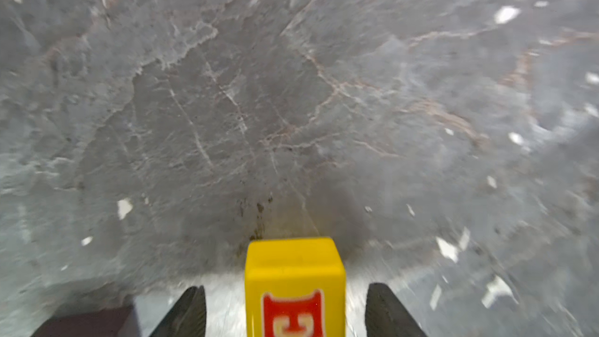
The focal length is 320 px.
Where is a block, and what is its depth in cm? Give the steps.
Position in the image: (294, 277)
Endpoints: (245, 305), (345, 301)
Apparent size = sqrt((345 - 245)^2 + (305 - 301)^2) = 100 px
Real size: about 2.8 cm
Depth = focal length * real size / apparent size = 320 * 2.8 / 100 = 9.0 cm
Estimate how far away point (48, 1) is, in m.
0.092
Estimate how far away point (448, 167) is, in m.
0.104
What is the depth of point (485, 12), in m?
0.098
